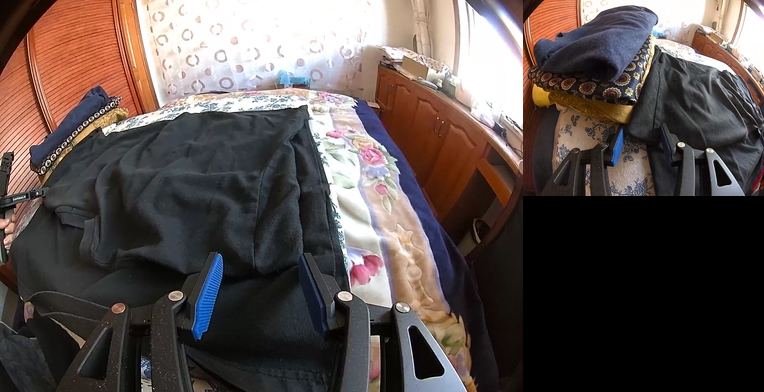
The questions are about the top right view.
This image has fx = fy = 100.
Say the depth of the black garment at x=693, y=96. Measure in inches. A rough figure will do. 6
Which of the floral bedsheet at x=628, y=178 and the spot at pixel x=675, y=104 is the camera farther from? spot at pixel x=675, y=104
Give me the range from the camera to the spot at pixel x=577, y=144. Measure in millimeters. 93
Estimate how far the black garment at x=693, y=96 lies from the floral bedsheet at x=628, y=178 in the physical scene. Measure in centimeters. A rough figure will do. 15
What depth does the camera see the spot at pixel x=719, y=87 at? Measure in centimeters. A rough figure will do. 18
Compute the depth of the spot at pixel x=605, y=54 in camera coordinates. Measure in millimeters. 55
